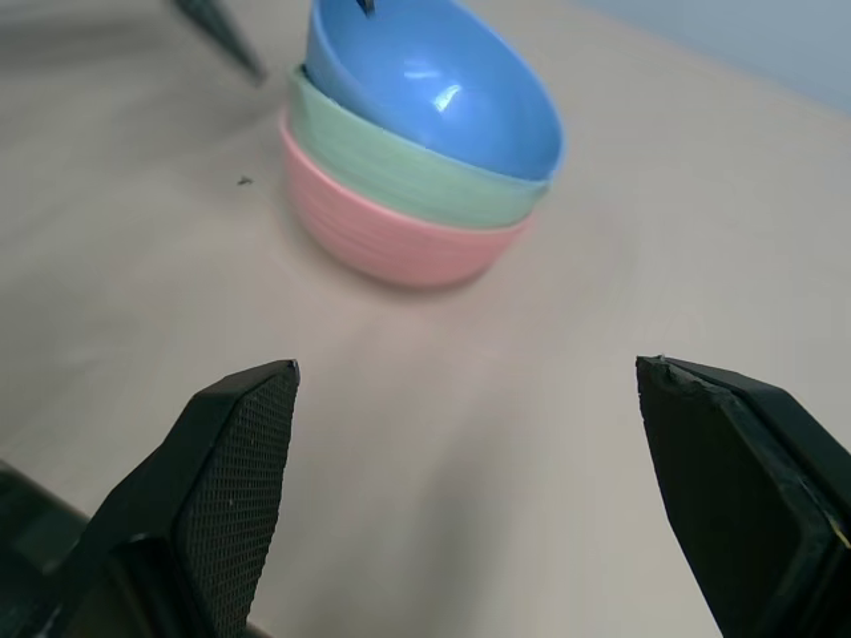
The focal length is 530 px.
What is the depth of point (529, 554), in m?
0.199
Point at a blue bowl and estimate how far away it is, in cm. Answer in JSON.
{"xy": [418, 67], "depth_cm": 28.1}
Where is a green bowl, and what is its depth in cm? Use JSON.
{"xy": [388, 169], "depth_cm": 20.7}
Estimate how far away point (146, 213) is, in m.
0.266
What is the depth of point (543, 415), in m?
0.244
